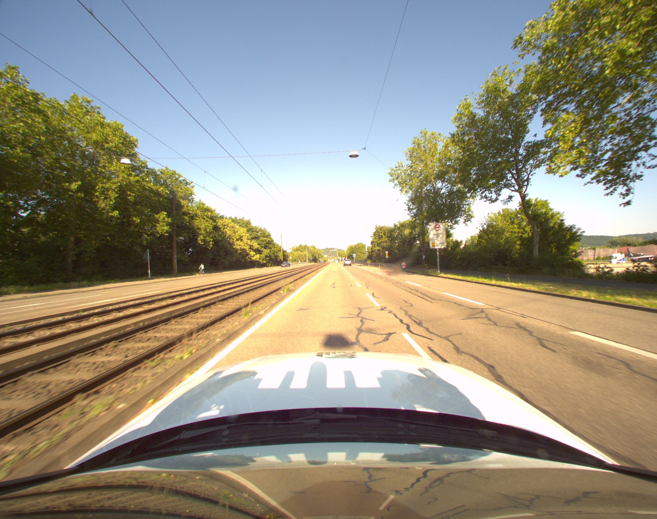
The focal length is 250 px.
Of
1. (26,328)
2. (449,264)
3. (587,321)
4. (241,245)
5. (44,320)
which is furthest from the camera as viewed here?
(241,245)

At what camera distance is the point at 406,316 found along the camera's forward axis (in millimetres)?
6497

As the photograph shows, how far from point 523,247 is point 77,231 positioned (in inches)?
1566

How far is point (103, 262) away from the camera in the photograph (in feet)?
99.9

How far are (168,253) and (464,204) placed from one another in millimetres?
40824

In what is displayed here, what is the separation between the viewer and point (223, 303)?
31.2ft

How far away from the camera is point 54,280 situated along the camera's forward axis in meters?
22.3

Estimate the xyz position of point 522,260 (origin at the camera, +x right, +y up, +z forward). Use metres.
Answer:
(15.09, -0.23, 19.57)

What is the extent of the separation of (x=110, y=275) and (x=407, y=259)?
40746 mm

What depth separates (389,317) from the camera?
652 cm

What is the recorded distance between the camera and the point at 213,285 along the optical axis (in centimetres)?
1678

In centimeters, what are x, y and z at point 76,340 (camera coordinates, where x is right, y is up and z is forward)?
(-504, -161, 484)

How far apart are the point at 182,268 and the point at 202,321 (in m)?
37.2

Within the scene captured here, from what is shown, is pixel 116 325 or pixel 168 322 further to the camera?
pixel 168 322

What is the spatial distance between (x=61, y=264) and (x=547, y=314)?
35.3 metres

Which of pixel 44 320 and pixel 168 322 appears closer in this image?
pixel 168 322

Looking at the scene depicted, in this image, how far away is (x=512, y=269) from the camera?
2008 cm

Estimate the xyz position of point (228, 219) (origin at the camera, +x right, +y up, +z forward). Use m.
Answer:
(-28.61, 10.55, 67.31)

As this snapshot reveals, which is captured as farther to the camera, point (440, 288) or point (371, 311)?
point (440, 288)

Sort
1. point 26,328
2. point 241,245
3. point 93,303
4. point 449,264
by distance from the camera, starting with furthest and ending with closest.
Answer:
1. point 241,245
2. point 449,264
3. point 93,303
4. point 26,328

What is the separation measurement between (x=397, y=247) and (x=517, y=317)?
46.7 metres

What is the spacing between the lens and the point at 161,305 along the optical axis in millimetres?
9878

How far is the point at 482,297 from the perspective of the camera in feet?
30.7
